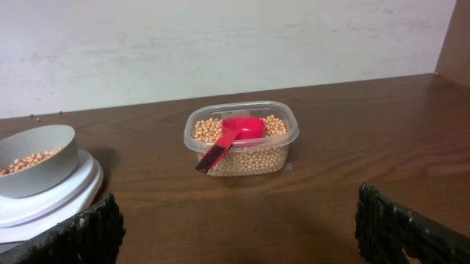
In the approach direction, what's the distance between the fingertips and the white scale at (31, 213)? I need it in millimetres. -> 138 mm
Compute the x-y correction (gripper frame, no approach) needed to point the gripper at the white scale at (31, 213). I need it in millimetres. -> left by 237 mm, down by 133 mm
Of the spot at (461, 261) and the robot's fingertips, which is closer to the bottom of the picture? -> the spot at (461, 261)
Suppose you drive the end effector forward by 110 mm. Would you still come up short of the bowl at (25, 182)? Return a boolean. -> true
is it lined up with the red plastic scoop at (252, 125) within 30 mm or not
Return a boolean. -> false
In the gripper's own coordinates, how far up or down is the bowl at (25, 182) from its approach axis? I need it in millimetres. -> down by 102 mm
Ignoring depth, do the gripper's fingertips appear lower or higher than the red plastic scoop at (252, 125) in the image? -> lower
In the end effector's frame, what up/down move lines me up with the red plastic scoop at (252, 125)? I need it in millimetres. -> down by 70 mm
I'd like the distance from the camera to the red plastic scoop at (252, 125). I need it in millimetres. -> 355 mm
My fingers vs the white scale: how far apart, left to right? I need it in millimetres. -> left by 237 mm
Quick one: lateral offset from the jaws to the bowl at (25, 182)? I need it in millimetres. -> left by 248 mm
